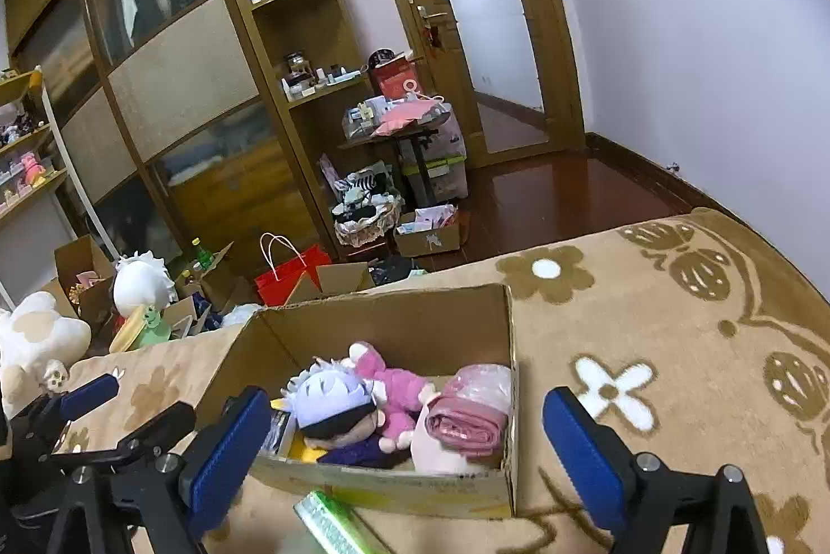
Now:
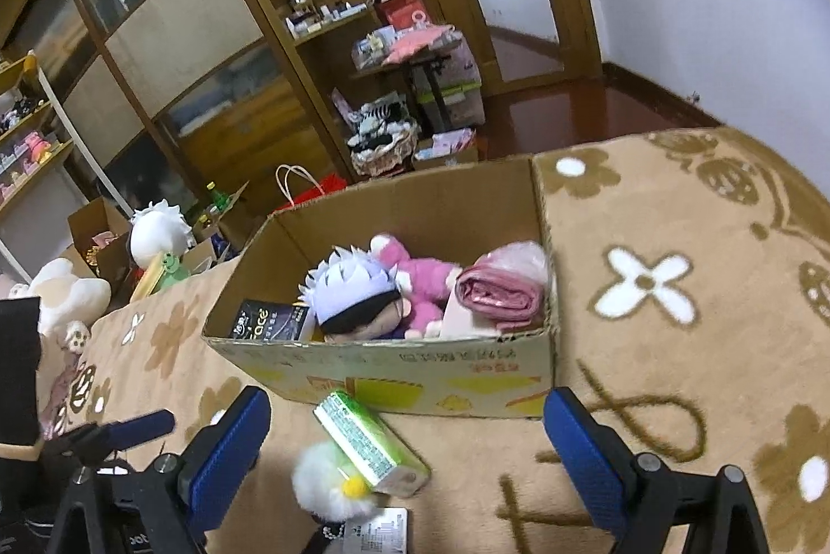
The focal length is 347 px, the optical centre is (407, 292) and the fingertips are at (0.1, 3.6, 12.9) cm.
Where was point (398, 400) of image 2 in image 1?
[372, 501]
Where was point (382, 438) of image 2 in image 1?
[357, 537]
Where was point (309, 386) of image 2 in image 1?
[290, 482]
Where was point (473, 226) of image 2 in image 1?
[447, 341]
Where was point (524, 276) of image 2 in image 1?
[489, 406]
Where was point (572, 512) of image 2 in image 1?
out of view
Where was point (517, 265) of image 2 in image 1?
[483, 392]
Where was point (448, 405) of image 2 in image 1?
[417, 508]
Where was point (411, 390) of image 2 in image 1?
[384, 497]
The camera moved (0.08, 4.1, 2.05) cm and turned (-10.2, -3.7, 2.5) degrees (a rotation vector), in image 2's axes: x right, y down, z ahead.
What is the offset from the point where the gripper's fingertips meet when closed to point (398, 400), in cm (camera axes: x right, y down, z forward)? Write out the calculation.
Same point in image 1: (372, 501)
Lens distortion: too large to triangulate
Depth ≈ 22.7 cm
Right of the camera ≈ -0.6 cm
Down from the camera ≈ 7.3 cm
Offset = (right, down, depth) - fingertips = (-0.6, 7.3, 22.7) - (0.1, 3.6, 12.9) = (-0.7, 3.7, 9.8) cm
Between the fingers? no
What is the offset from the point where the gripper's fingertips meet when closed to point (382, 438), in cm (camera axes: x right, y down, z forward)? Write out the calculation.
Same point in image 1: (357, 537)
Lens distortion: too large to triangulate
Depth ≈ 19.6 cm
Right of the camera ≈ -1.5 cm
Down from the camera ≈ 8.8 cm
Offset = (right, down, depth) - fingertips = (-1.5, 8.8, 19.6) - (0.1, 3.6, 12.9) = (-1.6, 5.2, 6.7) cm
Between the fingers? no
